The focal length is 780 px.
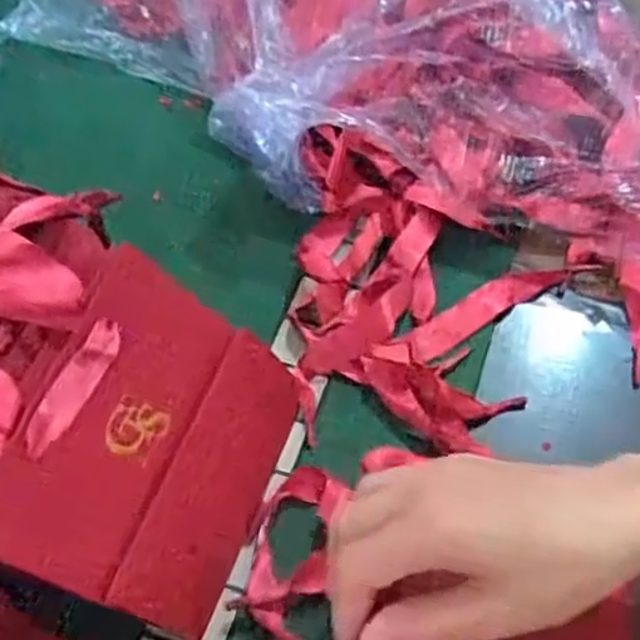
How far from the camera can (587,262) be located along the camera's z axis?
1.530 ft

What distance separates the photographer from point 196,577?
38.6cm

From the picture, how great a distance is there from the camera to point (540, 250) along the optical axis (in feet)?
1.596

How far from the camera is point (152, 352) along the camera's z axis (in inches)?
15.00

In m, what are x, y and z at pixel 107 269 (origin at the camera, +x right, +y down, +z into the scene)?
(-0.097, -0.025, 0.379)

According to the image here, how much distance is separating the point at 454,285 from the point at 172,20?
11.12 inches

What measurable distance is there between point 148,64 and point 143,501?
0.352m

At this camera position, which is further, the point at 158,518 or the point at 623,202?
the point at 623,202

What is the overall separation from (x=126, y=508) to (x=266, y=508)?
0.077m

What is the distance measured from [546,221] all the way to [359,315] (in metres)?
0.131

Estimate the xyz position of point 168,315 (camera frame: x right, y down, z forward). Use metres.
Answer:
(-0.071, -0.003, 0.389)

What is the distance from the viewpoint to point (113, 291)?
0.373 meters

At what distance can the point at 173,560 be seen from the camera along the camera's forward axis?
15.02 inches

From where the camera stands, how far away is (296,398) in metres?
0.434

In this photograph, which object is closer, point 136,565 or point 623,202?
point 136,565

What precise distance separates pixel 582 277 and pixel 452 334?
9.3cm

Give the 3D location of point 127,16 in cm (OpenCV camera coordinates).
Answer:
(-14.2, -23.0, 59.8)

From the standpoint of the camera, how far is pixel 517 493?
1.001 ft

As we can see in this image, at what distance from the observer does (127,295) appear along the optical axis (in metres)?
0.378

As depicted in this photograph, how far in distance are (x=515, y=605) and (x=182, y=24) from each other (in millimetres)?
451
